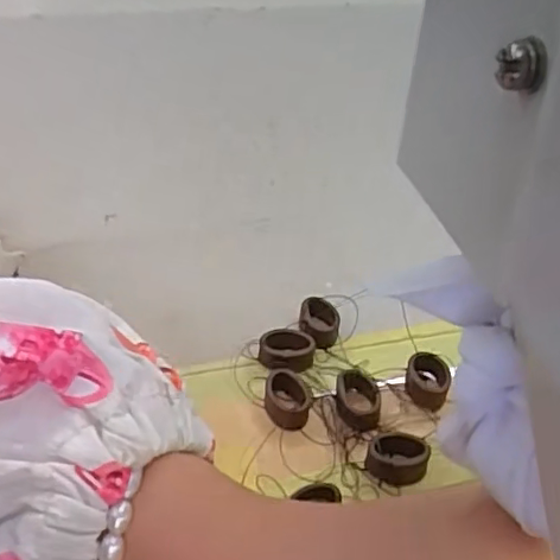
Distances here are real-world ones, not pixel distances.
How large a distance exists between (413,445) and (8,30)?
1.419 ft

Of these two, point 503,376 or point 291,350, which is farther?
point 291,350

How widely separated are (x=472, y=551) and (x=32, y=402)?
0.106 m

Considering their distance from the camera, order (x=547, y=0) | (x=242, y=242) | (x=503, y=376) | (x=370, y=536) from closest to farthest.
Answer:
1. (x=503, y=376)
2. (x=370, y=536)
3. (x=547, y=0)
4. (x=242, y=242)

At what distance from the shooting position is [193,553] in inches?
5.89

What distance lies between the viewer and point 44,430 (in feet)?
0.510

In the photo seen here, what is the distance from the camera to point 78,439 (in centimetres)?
15.3

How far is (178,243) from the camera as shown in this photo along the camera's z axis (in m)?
0.332

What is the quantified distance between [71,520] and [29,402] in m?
0.030

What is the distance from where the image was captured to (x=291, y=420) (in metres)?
0.235

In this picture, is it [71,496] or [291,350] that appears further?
[291,350]

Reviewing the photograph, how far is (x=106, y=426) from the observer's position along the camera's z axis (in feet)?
0.513

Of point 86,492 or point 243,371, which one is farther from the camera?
point 243,371

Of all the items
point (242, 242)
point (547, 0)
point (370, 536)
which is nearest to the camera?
point (370, 536)

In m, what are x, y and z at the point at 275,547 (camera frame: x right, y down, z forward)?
(-0.001, 0.060, 0.152)

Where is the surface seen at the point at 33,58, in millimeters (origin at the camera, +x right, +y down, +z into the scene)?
(-170, -153, 477)

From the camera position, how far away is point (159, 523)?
0.501 ft

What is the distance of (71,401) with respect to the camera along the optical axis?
0.520 feet

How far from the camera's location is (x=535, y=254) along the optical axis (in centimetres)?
32.9

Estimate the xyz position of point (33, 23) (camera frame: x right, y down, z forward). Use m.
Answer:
(-0.174, -0.182, 0.488)

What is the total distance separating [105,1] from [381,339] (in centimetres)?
41.0
